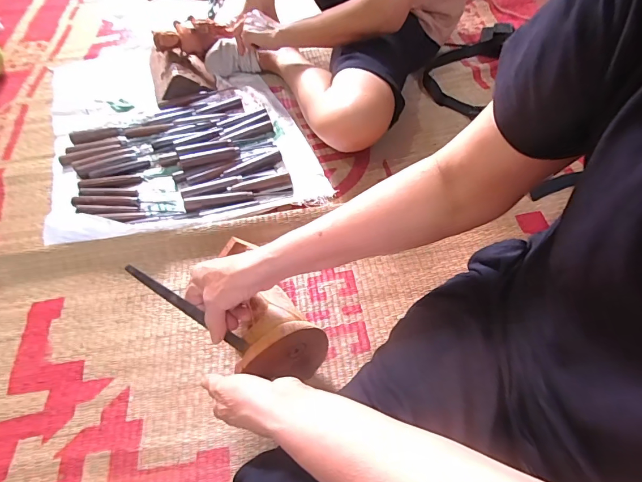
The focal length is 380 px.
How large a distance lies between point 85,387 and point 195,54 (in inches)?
27.05

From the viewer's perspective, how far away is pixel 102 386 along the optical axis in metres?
0.50

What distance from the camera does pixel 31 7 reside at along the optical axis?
1058 millimetres

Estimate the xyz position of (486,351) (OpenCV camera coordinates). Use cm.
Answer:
(15.0, 10.0, 34.5)

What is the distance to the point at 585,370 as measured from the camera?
247 millimetres

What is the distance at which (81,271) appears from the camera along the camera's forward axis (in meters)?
0.59

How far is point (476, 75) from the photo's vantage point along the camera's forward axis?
85.2 cm

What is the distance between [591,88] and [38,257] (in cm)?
71.4

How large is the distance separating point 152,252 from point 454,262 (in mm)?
476

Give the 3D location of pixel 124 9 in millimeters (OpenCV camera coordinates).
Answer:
(-558, -657, 1082)

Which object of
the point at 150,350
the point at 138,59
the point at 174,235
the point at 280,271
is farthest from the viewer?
the point at 138,59

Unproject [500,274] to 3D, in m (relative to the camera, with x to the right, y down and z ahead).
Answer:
(0.189, 0.035, 0.400)

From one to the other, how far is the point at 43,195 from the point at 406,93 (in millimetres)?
740

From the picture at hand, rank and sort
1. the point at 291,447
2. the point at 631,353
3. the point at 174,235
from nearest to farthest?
the point at 631,353
the point at 291,447
the point at 174,235

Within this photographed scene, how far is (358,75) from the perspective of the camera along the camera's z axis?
24.33 inches

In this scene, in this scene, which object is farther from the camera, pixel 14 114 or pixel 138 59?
pixel 138 59

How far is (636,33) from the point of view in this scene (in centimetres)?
17.4

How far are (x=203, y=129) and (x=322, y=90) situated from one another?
268 millimetres

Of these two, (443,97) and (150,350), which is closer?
(150,350)

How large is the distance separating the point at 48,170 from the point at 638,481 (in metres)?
0.90

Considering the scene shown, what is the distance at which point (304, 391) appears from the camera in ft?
1.06

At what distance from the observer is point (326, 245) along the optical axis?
38.3 centimetres

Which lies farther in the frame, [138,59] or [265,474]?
[138,59]
